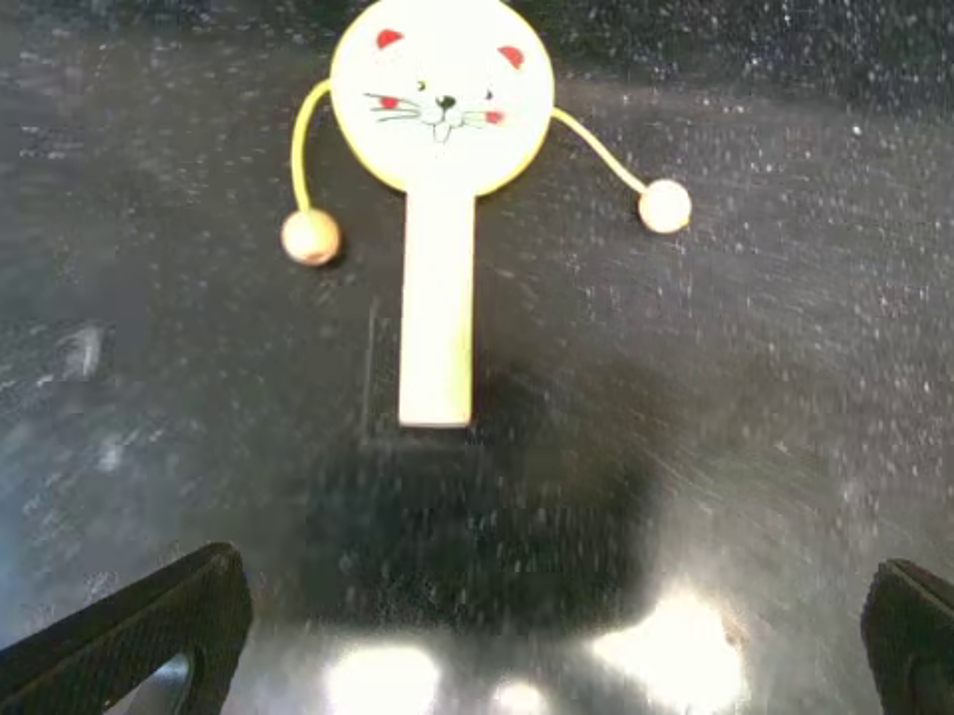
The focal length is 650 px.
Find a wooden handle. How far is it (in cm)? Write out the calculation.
Location: (434, 404)
Endpoints: (434, 426), (440, 188)
Apparent span = sqrt((440 - 434)**2 + (426 - 188)**2) = 238 px
True span ~ 5.2 cm
Distance = focal length * true span / apparent span = 650 * 5.2 / 238 = 14.2 cm
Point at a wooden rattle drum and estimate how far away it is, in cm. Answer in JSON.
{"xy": [438, 86], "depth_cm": 14.4}
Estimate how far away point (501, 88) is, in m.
0.14
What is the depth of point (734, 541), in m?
0.15
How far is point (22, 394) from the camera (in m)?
0.14
